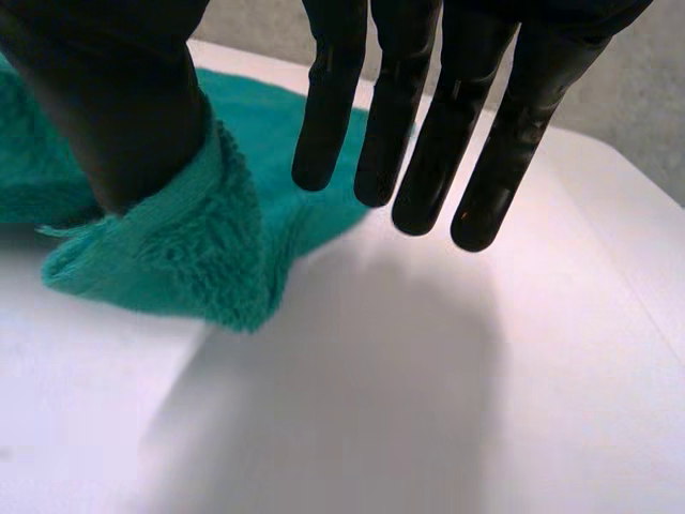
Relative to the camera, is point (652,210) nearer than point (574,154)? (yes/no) yes
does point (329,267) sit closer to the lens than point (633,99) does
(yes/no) yes
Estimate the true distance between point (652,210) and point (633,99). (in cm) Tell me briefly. Around 27.9 cm, point to point.
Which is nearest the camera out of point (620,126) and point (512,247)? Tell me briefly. That would be point (512,247).
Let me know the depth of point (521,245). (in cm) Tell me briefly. Maybe 24.6 cm.
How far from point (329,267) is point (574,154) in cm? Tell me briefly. 41.5 cm
